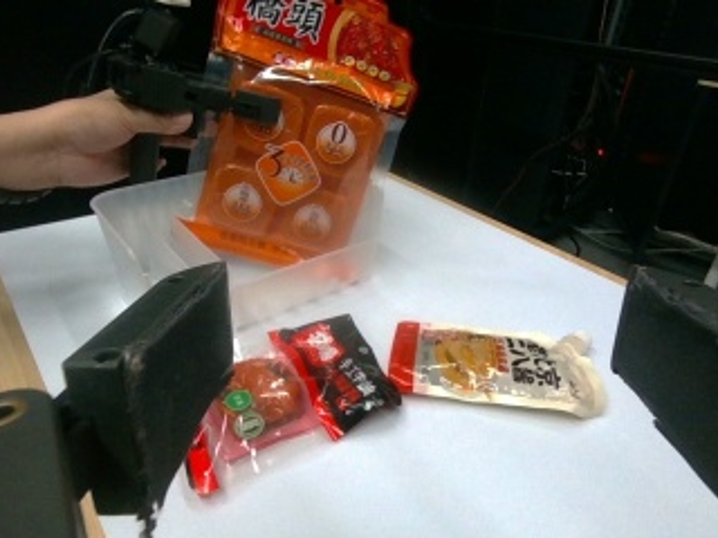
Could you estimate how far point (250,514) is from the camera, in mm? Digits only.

279

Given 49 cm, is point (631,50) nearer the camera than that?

Nope.

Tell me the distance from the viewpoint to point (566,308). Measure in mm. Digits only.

472

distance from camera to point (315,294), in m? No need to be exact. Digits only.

0.46

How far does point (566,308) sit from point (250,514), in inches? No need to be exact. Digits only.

14

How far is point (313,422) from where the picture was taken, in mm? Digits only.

333

